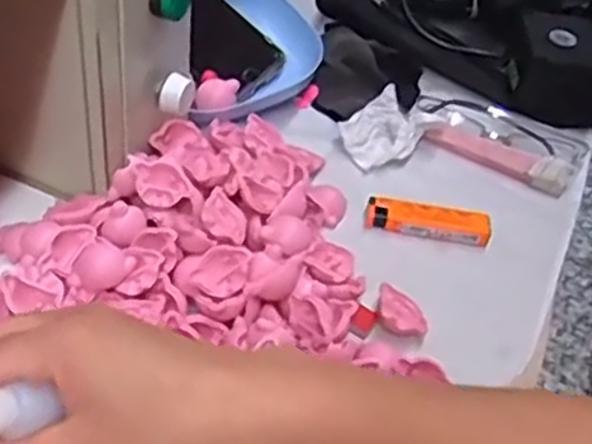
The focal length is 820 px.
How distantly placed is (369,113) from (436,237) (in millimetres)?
114

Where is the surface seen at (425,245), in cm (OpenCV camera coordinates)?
(8.4, 1.5, 54.7)

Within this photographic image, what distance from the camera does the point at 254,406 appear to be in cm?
33.0

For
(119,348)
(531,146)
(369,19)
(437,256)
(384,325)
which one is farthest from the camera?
(369,19)

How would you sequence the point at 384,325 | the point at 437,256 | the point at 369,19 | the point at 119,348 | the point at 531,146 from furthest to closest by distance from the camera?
the point at 369,19
the point at 531,146
the point at 437,256
the point at 384,325
the point at 119,348

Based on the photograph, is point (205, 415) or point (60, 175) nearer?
point (205, 415)

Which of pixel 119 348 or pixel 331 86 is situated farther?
pixel 331 86

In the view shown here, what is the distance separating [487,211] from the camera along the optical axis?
22.97 inches

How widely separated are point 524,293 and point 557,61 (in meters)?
0.194

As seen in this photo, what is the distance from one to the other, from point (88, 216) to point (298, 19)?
259 millimetres

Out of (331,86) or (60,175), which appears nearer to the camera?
(60,175)

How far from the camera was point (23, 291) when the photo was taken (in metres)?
0.433

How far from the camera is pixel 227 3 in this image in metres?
0.655

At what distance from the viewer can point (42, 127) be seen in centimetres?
49.2

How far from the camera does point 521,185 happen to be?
0.599 meters

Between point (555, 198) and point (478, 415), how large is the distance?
27.2cm

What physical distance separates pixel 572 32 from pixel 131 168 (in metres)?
0.368

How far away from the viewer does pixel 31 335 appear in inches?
13.10

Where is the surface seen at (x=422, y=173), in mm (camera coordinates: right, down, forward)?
(92, -36, 605)

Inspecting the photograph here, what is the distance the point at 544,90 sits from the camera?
0.642 meters

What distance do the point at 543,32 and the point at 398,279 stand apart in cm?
26.4

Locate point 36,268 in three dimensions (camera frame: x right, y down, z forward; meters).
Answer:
(-0.140, 0.025, 0.441)

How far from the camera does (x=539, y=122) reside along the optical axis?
0.639 m
